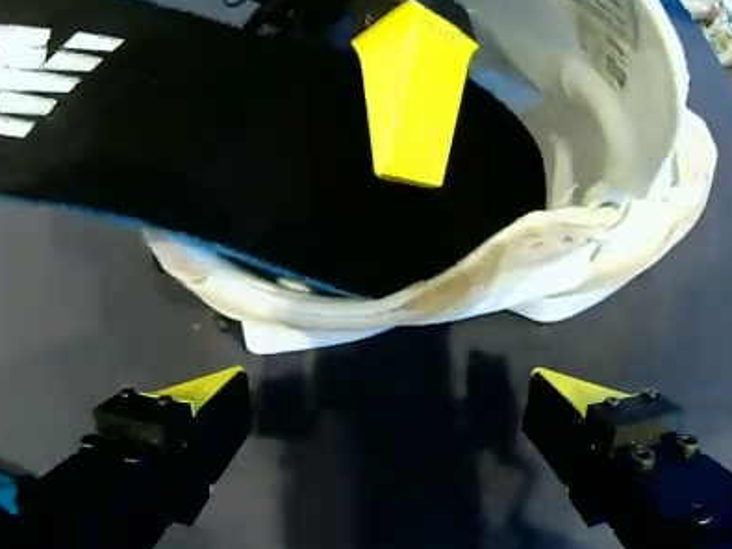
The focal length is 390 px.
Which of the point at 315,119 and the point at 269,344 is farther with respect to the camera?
the point at 269,344

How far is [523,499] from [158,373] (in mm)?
212

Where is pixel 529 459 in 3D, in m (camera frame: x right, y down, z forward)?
(0.085, 0.102, 0.182)

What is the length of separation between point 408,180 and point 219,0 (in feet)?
1.005

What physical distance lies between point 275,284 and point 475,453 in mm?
139

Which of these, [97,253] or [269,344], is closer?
[269,344]

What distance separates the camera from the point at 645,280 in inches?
7.79

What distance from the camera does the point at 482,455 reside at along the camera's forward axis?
0.604ft

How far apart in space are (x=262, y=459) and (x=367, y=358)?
0.080 meters

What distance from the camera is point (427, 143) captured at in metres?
0.083

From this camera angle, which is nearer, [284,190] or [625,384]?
[284,190]

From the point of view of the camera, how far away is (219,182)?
0.075 m

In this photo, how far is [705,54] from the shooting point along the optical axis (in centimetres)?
23.8

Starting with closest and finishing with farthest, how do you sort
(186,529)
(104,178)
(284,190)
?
(104,178) → (284,190) → (186,529)

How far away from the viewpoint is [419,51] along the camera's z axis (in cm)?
7.6

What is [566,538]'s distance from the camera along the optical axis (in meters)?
0.168

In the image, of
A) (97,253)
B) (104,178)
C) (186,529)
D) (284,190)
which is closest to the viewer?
(104,178)

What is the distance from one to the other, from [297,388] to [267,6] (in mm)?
178

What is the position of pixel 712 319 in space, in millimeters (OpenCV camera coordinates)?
(233, 41, 189)

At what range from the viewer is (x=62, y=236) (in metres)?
0.218

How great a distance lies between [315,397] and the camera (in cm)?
19.4

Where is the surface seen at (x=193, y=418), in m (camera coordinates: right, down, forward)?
(-0.040, 0.034, 0.080)
